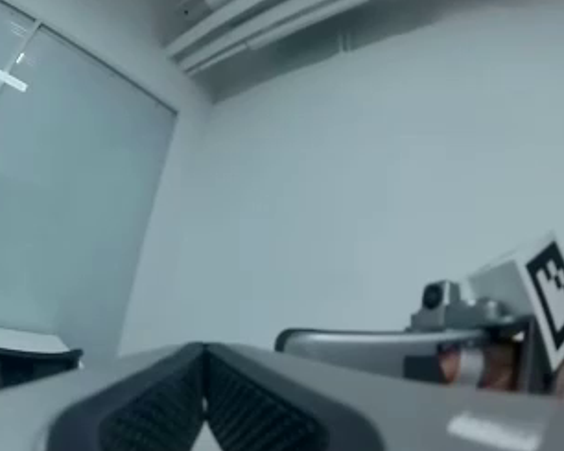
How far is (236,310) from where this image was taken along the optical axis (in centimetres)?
153.9

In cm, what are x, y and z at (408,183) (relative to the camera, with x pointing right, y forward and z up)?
(59.8, 134.0, 19.0)

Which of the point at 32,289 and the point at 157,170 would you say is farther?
the point at 157,170

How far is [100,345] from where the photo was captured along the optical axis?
4.879 feet

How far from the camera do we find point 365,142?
4.917 feet

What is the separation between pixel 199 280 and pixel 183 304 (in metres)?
0.203

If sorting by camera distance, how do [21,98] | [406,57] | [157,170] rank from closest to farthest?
[21,98]
[406,57]
[157,170]

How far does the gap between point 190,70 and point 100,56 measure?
2.516 ft

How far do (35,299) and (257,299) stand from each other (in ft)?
4.190

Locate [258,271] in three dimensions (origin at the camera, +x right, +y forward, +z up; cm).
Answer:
(-12.1, 156.1, -25.7)

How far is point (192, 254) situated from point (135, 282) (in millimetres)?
449

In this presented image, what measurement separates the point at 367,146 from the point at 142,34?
184.5 cm

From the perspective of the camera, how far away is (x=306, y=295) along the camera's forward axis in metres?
1.400

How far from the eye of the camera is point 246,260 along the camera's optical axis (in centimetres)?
162.3

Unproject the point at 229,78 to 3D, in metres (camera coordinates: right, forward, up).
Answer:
(-0.402, 2.263, 1.310)

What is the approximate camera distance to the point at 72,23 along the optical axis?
1.221 meters

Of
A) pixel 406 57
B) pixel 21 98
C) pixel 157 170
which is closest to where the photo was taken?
pixel 21 98

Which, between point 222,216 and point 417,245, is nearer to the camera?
point 417,245

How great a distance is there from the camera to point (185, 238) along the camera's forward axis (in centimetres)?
190.1

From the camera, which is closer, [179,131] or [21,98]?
[21,98]

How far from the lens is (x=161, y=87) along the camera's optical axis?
1868 mm

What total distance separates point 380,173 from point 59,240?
1.800 metres

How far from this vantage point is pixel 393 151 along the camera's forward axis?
4.633ft
